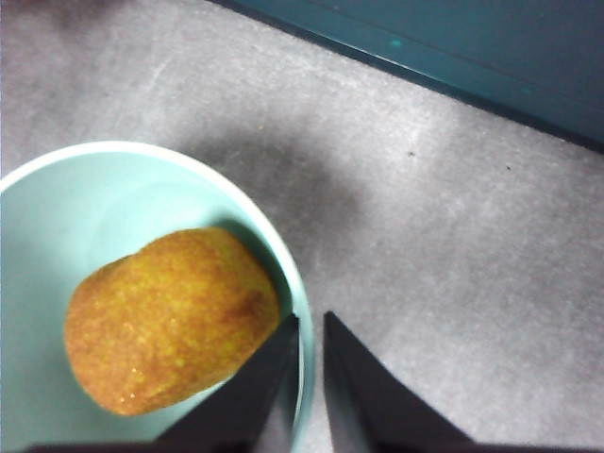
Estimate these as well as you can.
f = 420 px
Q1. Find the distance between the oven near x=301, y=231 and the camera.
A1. I can't spot any oven.

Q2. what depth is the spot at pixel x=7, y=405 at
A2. In this image, the depth of the spot at pixel x=7, y=405 is roughly 0.133 meters.

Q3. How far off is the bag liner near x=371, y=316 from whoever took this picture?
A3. I can't see the bag liner here.

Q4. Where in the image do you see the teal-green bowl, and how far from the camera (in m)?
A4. x=57, y=217, 0.140 meters

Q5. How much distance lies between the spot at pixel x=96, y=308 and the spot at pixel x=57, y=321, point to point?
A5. The distance of the spot at pixel x=96, y=308 from the spot at pixel x=57, y=321 is about 0.032 meters.

